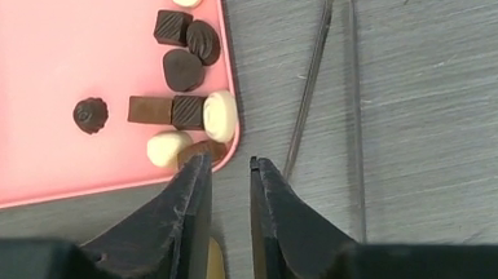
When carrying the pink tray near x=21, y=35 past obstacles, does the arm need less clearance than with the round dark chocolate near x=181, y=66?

no

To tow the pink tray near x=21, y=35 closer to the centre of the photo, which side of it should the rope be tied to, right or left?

right

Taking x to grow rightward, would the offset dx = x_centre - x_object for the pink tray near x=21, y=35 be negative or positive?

positive

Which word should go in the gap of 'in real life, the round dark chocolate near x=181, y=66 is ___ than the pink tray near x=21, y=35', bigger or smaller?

smaller

